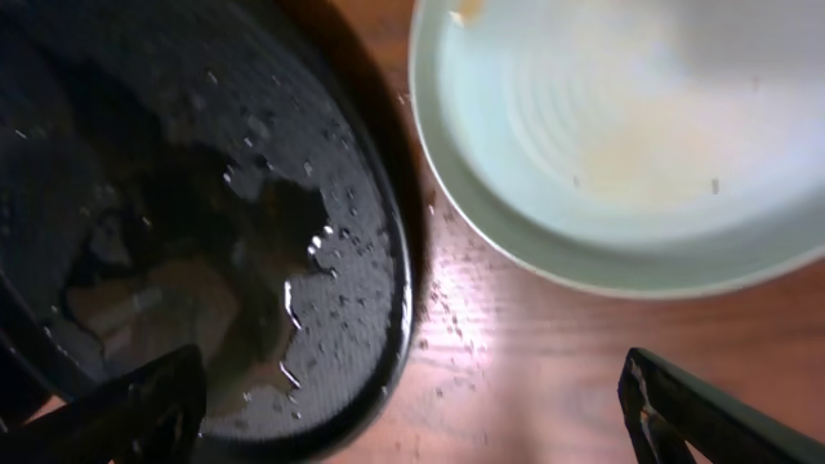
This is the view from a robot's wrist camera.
The alignment correction needed for the plate @ (619, 143) in the gripper's frame is 0.093 m to the right and 0.029 m up.
In the pointing direction, the distance still to close between the jaws and the plate @ (619, 143) is 0.113 m.
